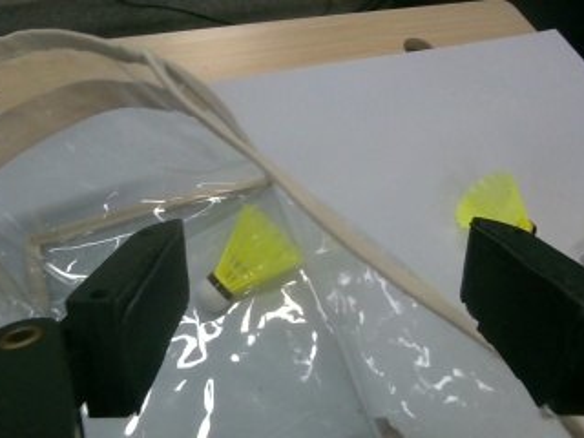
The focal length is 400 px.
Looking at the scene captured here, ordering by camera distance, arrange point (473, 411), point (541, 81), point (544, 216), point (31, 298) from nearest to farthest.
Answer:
1. point (31, 298)
2. point (473, 411)
3. point (544, 216)
4. point (541, 81)

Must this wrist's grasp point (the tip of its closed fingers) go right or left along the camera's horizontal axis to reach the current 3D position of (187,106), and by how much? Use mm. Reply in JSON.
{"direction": "left", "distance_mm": 51}

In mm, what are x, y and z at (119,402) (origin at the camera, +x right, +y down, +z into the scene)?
(-29, 31, 65)

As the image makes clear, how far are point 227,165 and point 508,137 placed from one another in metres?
0.346

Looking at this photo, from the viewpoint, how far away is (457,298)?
1.199ft

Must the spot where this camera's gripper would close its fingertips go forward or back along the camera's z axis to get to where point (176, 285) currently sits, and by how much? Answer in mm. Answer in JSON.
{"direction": "back", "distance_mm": 28}

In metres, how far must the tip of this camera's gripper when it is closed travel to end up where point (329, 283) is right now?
0.237

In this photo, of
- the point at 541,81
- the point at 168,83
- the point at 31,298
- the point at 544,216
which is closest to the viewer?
the point at 168,83

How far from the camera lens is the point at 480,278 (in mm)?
93

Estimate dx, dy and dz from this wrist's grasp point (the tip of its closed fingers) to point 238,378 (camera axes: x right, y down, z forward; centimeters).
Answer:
(-4.7, 10.8, 17.2)

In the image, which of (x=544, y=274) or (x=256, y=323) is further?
(x=256, y=323)

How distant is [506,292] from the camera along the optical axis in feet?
0.276

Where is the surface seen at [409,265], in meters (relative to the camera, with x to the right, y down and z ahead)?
(0.109, 0.043, 0.370)

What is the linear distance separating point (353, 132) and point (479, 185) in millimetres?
141

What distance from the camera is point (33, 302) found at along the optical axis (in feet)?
0.895

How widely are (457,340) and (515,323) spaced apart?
0.968ft

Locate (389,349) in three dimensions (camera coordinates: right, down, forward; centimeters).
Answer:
(8.1, 10.9, 33.0)

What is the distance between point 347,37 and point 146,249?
0.521 meters

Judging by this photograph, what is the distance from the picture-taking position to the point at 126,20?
1.315 metres

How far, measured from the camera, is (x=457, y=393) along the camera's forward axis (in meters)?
0.326

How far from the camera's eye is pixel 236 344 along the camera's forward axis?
29.5 cm

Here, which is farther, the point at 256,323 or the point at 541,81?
the point at 541,81

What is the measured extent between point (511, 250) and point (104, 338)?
0.261ft

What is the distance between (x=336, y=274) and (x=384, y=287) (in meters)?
0.045

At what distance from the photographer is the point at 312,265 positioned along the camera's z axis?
13.69 inches

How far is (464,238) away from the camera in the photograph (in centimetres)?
39.8

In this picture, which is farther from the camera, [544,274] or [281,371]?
[281,371]
